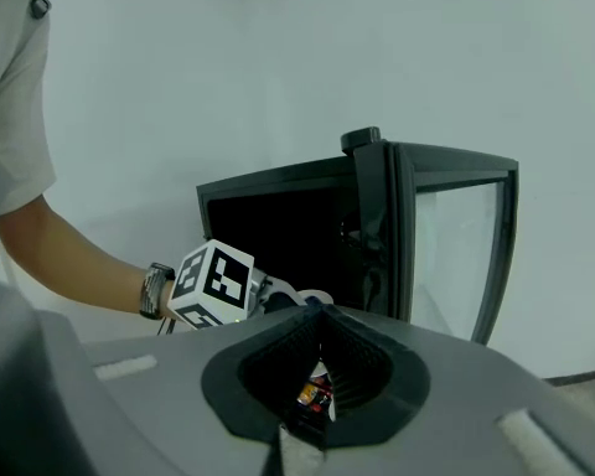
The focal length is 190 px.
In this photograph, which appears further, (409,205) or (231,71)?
(231,71)

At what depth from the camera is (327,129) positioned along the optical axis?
2.041 feet

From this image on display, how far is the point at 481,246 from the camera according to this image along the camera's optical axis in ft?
0.862

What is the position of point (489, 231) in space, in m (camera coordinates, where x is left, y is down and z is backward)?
(-0.373, -0.003, -0.259)

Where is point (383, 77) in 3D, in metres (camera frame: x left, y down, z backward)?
(-0.269, -0.526, -0.443)

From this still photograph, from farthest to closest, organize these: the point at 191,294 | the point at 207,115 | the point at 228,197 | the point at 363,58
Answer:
the point at 207,115 → the point at 363,58 → the point at 228,197 → the point at 191,294

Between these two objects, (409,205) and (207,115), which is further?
(207,115)

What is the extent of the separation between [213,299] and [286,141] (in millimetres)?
736

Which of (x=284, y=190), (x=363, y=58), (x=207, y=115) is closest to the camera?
(x=284, y=190)

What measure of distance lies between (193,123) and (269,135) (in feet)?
1.090

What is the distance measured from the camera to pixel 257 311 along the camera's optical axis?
0.246m

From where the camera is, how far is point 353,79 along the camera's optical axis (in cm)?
50.1

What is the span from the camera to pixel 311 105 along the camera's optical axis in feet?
2.057

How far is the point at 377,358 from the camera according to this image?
0.223 ft

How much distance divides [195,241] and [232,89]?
658mm

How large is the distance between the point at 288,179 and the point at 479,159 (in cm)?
23.5

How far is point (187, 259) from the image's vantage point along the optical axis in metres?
0.223

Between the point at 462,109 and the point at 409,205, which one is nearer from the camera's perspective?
the point at 409,205

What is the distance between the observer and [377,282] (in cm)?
14.0

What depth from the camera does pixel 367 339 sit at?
75mm

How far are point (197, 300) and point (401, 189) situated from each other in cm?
19.9

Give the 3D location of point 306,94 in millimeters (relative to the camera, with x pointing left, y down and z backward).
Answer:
(-22, -566, -622)

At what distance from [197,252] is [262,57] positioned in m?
0.998
